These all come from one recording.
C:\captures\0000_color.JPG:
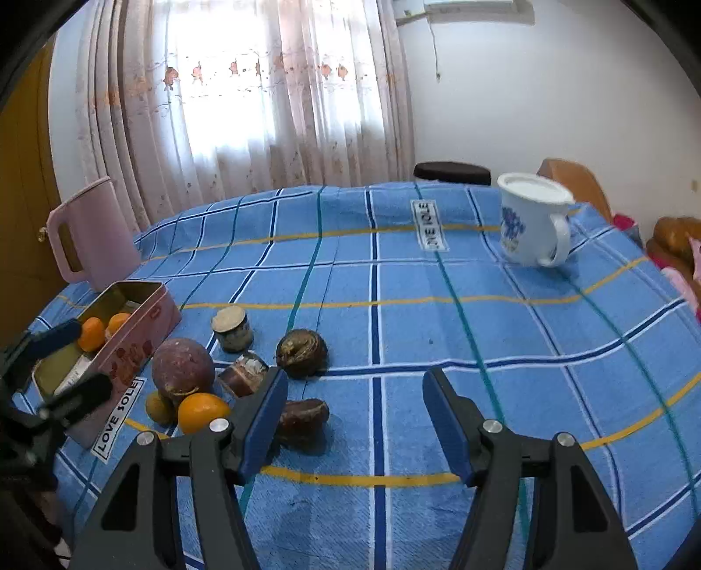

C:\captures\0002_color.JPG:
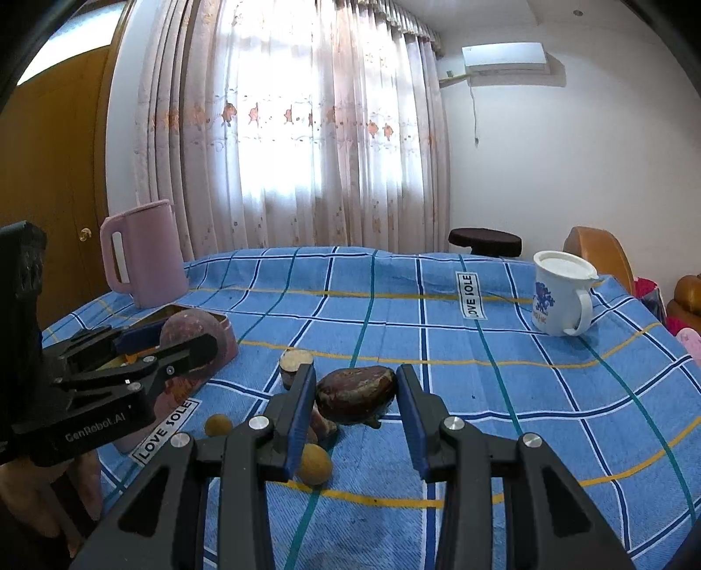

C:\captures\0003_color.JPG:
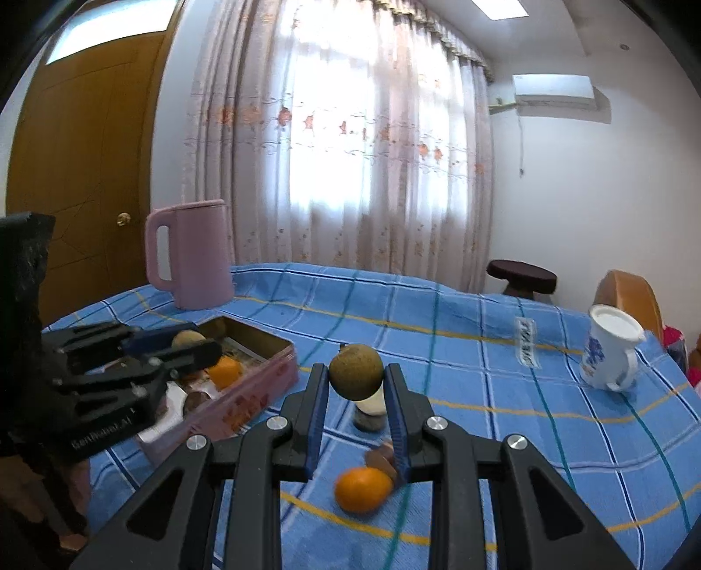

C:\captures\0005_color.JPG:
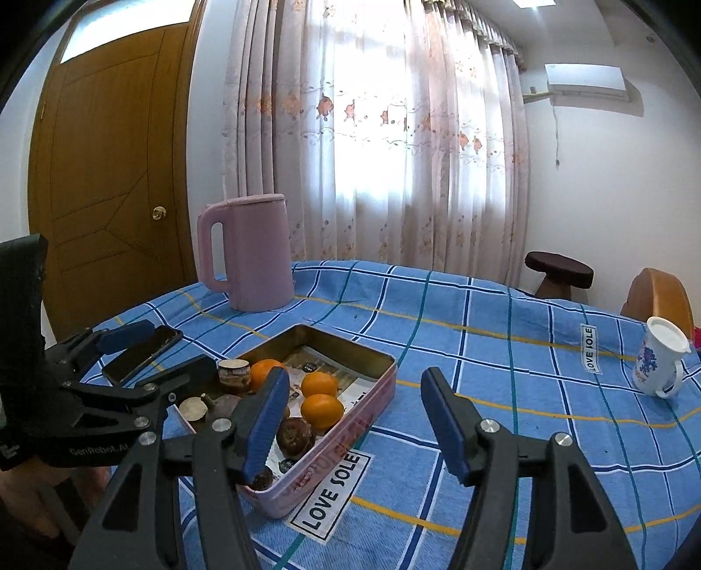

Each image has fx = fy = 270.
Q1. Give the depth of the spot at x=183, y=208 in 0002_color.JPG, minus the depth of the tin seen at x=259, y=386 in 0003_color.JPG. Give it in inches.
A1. 26.6

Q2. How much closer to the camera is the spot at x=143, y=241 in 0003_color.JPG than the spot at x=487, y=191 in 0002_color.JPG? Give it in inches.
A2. 47.6

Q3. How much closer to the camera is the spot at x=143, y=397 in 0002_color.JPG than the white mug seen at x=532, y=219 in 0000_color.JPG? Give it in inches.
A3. 6.1

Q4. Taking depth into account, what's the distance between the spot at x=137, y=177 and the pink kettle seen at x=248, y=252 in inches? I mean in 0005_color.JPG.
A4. 32.4

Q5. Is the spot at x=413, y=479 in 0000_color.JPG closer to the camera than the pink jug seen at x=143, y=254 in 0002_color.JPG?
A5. yes

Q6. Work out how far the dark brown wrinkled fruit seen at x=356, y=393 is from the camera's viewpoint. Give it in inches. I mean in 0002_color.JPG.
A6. 4.0

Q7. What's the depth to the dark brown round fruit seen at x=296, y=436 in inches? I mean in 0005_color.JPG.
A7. 8.0

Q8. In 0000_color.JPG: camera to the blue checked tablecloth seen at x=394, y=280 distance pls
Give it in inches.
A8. 10.8

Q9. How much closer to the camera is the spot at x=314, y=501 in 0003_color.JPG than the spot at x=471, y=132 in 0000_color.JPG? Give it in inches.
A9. 65.2

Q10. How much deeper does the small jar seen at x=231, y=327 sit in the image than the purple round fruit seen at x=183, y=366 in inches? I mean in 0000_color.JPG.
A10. 2.1

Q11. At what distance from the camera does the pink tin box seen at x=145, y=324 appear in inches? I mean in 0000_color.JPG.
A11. 8.3

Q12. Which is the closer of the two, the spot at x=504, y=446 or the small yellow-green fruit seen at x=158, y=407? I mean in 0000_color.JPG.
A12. spot at x=504, y=446

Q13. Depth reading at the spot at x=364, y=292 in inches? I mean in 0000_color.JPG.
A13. 10.4

